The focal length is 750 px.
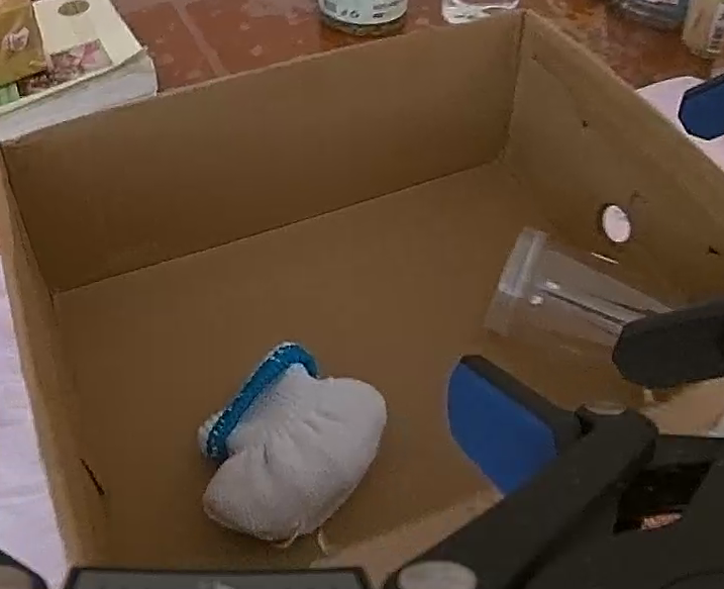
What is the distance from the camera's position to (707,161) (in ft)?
1.006

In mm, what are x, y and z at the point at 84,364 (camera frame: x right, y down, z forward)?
(-132, 36, 346)

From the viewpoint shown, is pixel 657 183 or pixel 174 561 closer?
pixel 174 561

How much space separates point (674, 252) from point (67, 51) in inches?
16.37

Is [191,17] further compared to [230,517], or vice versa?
[191,17]

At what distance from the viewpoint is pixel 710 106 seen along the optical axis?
0.198 meters

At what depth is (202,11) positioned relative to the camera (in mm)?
567

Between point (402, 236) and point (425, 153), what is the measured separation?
0.050 metres

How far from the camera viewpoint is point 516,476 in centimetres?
11.7

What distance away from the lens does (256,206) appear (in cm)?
38.9

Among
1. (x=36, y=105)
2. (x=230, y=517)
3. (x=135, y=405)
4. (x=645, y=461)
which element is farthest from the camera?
(x=36, y=105)

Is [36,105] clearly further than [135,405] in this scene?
Yes

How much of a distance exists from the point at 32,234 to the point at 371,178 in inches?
7.30

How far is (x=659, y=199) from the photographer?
0.344m

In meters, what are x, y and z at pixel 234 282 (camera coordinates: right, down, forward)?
(-0.066, -0.006, 0.386)

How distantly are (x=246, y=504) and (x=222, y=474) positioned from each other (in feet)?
0.054

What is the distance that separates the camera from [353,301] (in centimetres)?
38.3

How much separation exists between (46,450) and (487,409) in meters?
0.137

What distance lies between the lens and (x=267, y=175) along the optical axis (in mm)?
377

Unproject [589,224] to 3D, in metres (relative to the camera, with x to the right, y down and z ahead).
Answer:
(0.126, -0.035, 0.402)

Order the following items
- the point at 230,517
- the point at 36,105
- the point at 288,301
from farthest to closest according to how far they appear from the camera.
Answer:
the point at 36,105
the point at 288,301
the point at 230,517

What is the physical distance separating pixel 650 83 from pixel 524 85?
0.187 meters

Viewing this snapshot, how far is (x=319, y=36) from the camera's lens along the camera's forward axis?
1.800 feet
